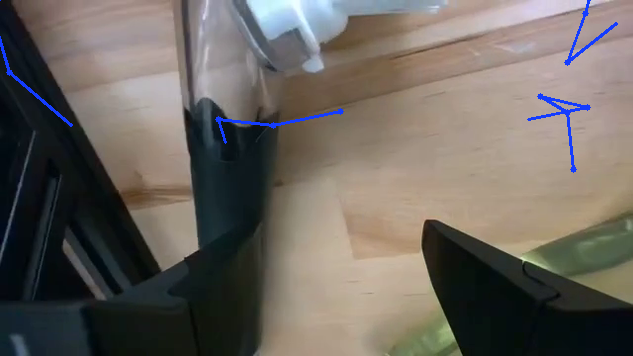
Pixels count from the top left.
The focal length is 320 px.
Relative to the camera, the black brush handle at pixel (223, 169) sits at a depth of 11 centimeters.
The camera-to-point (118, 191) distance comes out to 15 centimeters.
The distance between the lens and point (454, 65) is 11 centimeters.
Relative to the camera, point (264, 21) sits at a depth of 8 centimeters.
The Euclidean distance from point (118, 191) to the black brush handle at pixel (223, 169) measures 8 centimeters.
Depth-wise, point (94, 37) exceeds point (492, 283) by 5 centimeters.
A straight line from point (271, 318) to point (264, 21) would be 16 centimeters long.
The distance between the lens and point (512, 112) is 12 centimeters.
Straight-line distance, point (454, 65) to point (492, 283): 8 centimeters.
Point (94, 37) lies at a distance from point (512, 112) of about 16 centimeters.
